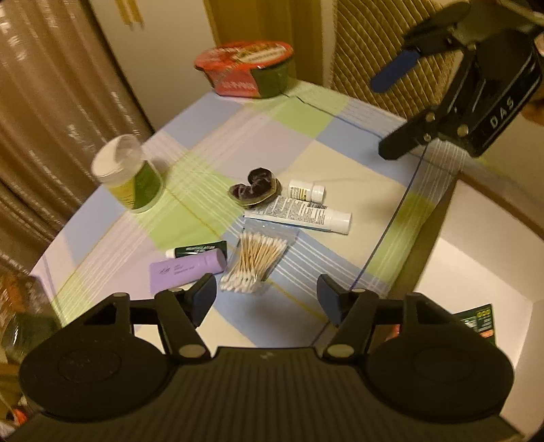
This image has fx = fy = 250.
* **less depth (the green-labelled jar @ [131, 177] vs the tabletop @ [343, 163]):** the green-labelled jar
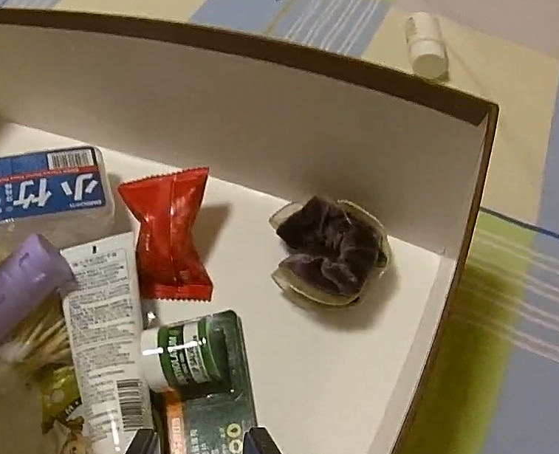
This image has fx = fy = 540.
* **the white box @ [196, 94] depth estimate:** 26.9 centimetres
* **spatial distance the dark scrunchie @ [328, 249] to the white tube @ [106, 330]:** 11.2 centimetres
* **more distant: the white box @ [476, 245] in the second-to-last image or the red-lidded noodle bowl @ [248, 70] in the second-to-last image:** the red-lidded noodle bowl
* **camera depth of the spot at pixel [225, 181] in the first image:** 37.4 centimetres
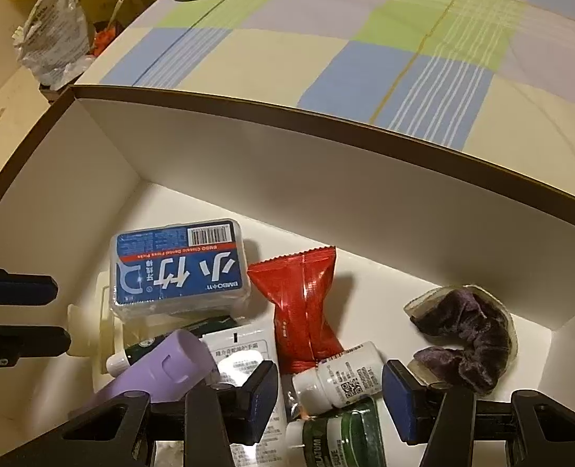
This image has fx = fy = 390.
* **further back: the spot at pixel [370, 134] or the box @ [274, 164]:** the box @ [274, 164]
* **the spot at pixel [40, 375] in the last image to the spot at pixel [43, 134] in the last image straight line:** 17.8 centimetres
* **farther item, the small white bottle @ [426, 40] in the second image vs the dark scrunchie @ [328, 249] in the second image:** the small white bottle
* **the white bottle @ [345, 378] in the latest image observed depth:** 17.9 centimetres
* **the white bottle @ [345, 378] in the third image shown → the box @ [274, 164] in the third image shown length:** 11.1 centimetres
